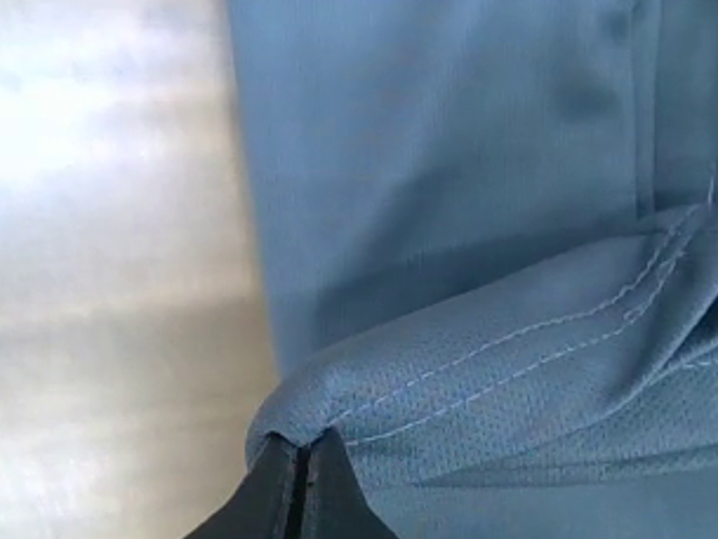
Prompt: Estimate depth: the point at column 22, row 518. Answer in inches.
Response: Depth: 8.9 inches.

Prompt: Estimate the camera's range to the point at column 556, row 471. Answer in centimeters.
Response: The camera is 18.8 centimeters from the point at column 556, row 471.

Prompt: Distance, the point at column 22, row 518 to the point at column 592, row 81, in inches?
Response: ~6.8 inches

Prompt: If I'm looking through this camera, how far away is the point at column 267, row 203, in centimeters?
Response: Approximately 21.4 centimeters.

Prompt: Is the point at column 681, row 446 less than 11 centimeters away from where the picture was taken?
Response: No

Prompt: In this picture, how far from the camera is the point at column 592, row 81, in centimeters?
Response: Estimated at 20.9 centimeters.

